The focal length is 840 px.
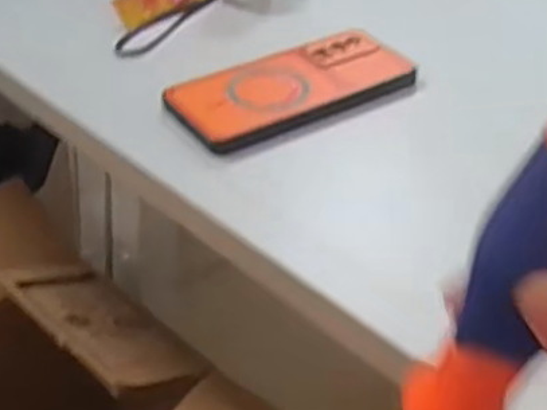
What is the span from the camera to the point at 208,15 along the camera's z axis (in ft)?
2.213

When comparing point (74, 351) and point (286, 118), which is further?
point (74, 351)

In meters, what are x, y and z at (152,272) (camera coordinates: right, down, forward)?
(-0.132, 0.073, 0.936)

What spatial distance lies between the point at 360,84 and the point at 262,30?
15.4 centimetres

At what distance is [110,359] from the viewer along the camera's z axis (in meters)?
0.690

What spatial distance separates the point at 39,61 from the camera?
1187 mm

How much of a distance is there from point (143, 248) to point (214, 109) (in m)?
0.412

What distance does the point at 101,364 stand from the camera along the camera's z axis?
2.233 ft

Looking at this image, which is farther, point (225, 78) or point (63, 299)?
point (63, 299)

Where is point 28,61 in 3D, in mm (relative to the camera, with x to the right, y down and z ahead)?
(-340, -200, 1183)

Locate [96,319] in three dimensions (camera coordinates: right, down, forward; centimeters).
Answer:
(-15.3, 9.8, 74.4)

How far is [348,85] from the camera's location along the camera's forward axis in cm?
56.2

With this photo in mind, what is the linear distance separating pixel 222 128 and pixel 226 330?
1.634 ft

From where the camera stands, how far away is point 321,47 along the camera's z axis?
1.971 ft

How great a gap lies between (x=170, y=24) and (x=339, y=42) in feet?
0.466

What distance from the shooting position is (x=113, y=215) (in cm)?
91.3

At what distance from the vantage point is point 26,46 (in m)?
1.183

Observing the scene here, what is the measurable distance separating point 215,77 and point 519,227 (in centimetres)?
40.4

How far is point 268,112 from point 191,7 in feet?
0.587

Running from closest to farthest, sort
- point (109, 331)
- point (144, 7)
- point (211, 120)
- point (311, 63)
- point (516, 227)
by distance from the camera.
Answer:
point (516, 227)
point (211, 120)
point (311, 63)
point (144, 7)
point (109, 331)

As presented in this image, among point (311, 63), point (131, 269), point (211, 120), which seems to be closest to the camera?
point (211, 120)

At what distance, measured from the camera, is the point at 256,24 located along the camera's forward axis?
0.685 m

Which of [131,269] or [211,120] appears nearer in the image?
[211,120]
